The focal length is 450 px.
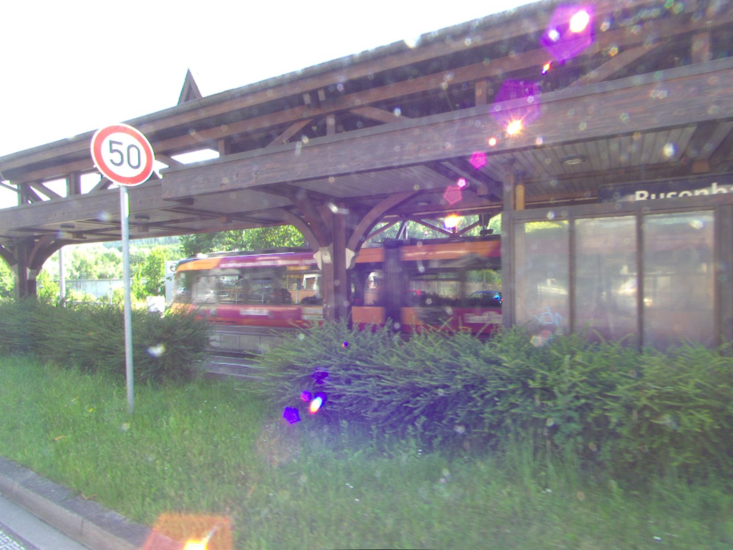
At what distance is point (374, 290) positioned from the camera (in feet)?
53.8

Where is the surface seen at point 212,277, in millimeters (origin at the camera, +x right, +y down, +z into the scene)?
(-7046, 137, 20880)

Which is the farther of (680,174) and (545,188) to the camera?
(545,188)

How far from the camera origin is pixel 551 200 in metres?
7.00

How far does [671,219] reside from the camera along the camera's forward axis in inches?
155

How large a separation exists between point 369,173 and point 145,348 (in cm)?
378

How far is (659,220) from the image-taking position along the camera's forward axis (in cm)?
399

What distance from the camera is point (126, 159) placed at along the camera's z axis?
4.70 metres

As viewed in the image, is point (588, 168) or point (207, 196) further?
point (207, 196)

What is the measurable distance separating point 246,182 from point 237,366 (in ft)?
18.0

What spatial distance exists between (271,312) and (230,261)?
3.26 m

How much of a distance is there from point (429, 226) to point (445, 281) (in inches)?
265

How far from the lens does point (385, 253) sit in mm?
16031

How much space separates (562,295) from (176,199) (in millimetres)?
5216

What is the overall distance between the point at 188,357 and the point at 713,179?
6.72 m

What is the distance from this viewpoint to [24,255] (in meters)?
12.4

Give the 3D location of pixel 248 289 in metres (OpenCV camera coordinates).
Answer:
(-5.07, 0.61, 19.56)

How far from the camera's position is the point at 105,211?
7800mm

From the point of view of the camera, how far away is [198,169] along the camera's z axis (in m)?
5.86

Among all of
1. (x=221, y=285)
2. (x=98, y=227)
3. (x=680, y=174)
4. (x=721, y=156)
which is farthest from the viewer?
(x=221, y=285)

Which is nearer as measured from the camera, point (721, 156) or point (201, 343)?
point (721, 156)

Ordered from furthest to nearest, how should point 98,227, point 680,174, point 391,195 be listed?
1. point 98,227
2. point 391,195
3. point 680,174

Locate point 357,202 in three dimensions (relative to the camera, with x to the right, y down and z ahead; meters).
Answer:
(-0.15, -1.17, 7.59)
